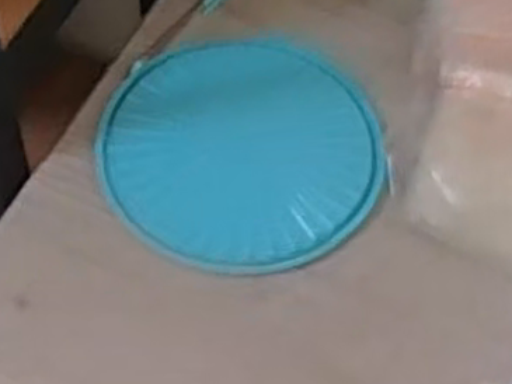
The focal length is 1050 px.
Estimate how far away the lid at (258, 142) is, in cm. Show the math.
Endpoints: (94, 151), (386, 151)
Physical size ≈ 21.7 cm
Apparent size = 386 - 94 = 292 px
Distance = focal length * physical size / apparent size = 1050 * 21.7 / 292 = 78.0 cm
